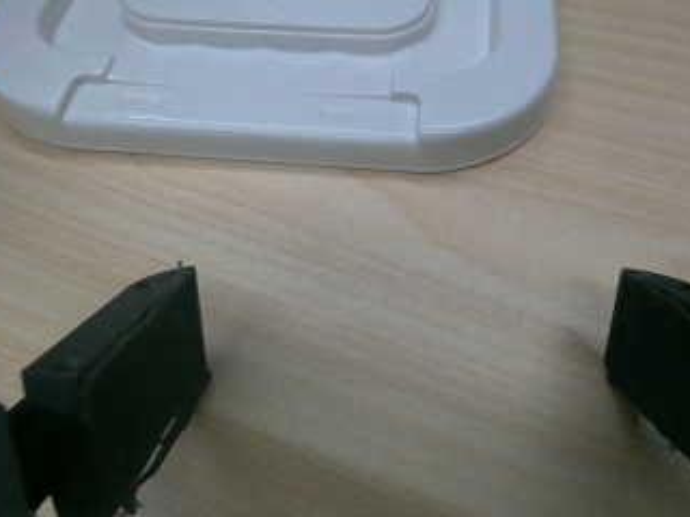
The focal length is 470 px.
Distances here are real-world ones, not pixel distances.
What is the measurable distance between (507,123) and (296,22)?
6.8cm

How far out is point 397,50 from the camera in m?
0.14

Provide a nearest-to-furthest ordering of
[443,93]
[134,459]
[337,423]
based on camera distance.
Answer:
[134,459] → [337,423] → [443,93]

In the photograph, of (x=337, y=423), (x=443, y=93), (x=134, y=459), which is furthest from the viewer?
(x=443, y=93)

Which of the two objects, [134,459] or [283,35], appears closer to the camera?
[134,459]

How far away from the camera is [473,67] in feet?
0.41

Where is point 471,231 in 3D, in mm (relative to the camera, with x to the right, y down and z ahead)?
(31, -7, 115)

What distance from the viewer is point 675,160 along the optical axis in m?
0.12

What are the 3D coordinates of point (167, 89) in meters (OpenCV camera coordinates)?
(-0.047, -0.045, 0.127)

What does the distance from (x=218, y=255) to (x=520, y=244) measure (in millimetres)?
73

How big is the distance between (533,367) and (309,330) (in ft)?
0.16

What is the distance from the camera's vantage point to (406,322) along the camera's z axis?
0.10 m

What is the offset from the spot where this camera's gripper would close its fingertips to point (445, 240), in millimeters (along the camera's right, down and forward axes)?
(12, -11, 2)

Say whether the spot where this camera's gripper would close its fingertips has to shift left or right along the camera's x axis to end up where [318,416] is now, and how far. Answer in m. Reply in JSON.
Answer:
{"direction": "left", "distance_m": 0.018}

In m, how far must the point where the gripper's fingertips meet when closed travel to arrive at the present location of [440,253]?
0.01

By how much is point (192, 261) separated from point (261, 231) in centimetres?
1.8

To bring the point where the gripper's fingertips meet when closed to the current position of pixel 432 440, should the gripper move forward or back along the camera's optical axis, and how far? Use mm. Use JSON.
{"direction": "back", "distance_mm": 19}

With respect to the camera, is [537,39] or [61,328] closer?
[61,328]

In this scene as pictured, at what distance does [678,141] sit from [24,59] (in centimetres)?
18.2

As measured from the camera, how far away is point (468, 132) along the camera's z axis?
0.12 meters

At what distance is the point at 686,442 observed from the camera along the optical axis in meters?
0.07

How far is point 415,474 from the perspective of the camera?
0.09 meters

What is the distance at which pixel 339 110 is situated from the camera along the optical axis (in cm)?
12.1

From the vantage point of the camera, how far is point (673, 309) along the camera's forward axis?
0.07m

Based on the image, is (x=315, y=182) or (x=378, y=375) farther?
(x=315, y=182)

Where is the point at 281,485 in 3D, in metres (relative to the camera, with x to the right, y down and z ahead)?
(-0.012, 0.044, 0.090)

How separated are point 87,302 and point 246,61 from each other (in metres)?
0.08
